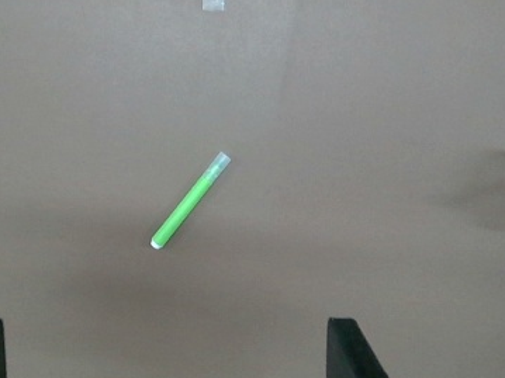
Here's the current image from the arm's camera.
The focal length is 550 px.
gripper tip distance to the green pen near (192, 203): 45.0 cm.
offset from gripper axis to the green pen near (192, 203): Left by 0.1 cm, down by 6.6 cm.
